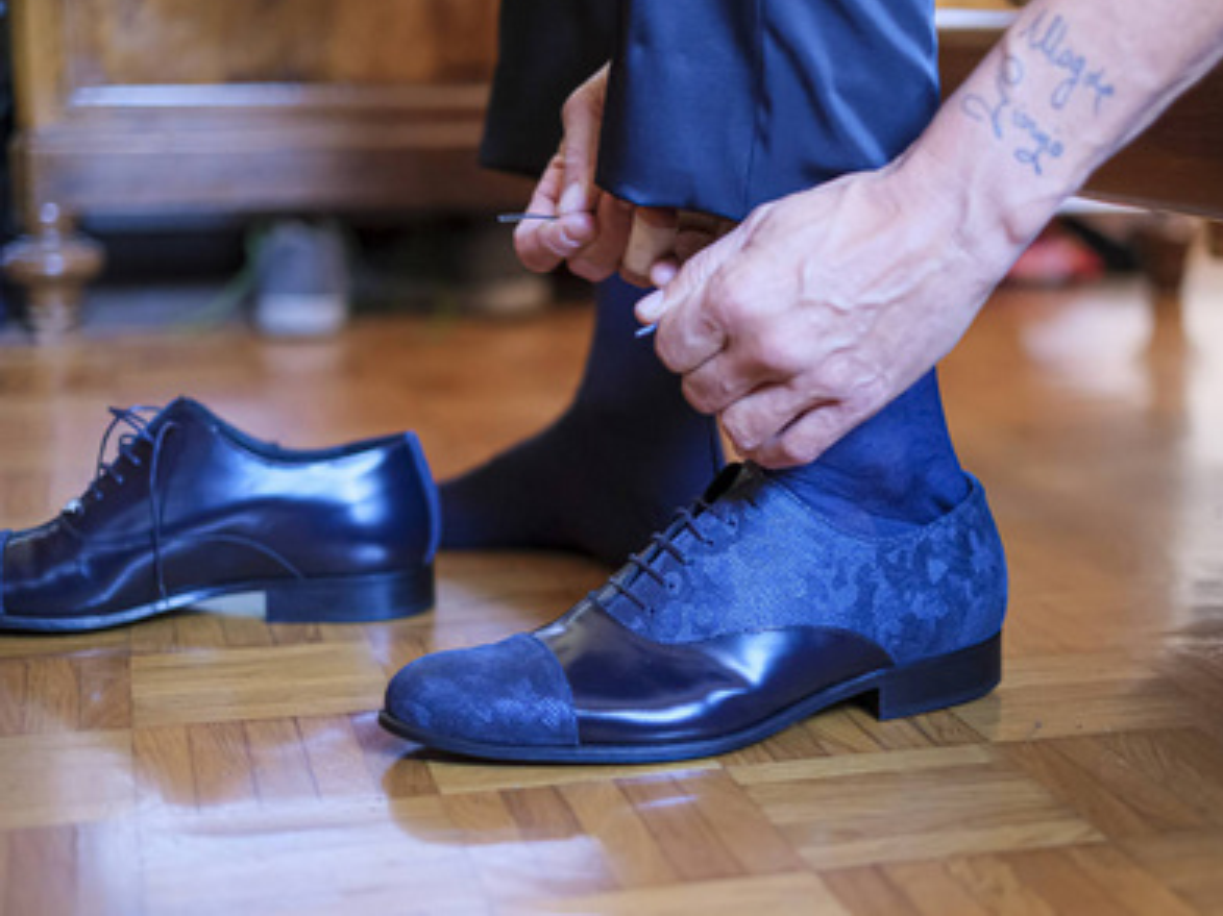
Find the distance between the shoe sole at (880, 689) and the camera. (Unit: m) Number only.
1.19
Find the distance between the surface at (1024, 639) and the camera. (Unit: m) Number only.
1.33
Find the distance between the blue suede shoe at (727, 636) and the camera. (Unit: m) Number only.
1.15
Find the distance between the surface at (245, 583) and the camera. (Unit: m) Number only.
1.34
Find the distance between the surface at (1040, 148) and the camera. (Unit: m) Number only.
1.06
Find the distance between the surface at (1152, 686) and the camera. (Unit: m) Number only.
1.25
